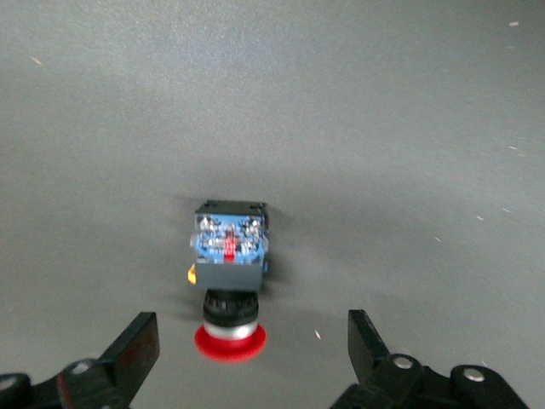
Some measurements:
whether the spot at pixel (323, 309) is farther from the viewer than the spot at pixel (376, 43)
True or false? true
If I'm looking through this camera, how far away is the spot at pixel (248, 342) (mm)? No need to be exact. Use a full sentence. The picture puts the spot at pixel (248, 342) at a depth of 175 mm.
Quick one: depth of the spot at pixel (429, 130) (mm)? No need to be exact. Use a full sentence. The depth at the spot at pixel (429, 130) is 170 mm.
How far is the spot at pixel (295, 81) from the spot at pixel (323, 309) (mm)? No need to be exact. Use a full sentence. The spot at pixel (323, 309) lies at a distance from the spot at pixel (295, 81) of about 129 mm.
